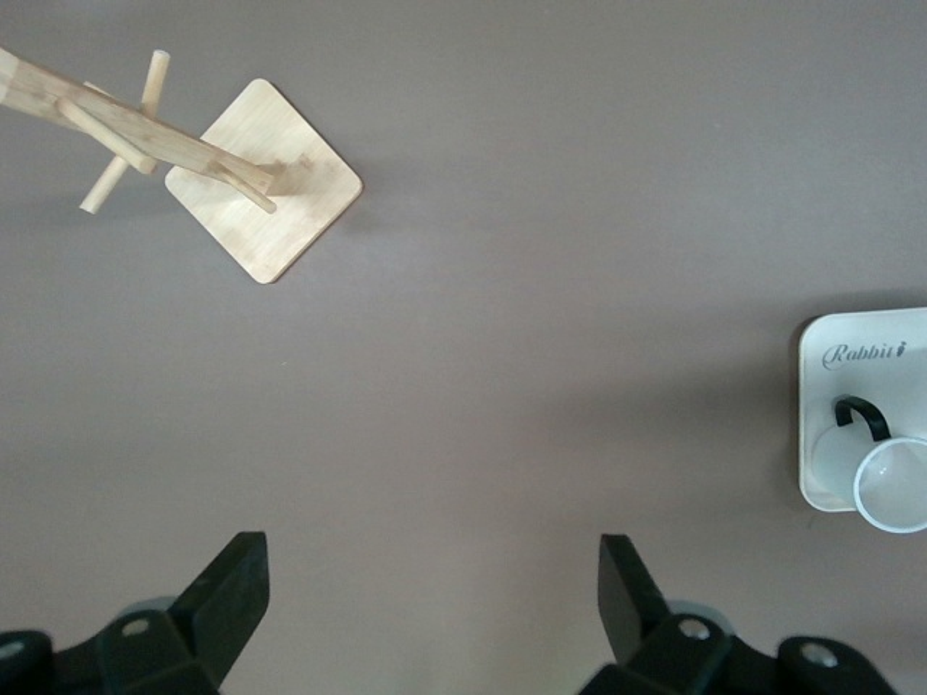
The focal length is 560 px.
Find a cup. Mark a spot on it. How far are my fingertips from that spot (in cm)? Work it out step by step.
Where the fingertips would meet: at (432, 565), depth ≈ 16.4 cm
Cup: at (892, 474), depth ≈ 61.0 cm
Forward = object depth - fingertip depth = 61.0 - 16.4 = 44.6 cm
Right of the fingertips ≈ 47.6 cm
Down from the fingertips ≈ 7.0 cm
Total distance = √(forward² + right² + down²) = √(44.6² + 47.6² + 7.0²) = 65.6 cm
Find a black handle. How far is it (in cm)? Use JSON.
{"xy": [848, 404], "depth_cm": 57.6}
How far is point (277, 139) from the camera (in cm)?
59.9
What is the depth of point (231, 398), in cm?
64.8
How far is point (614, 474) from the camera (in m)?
0.637
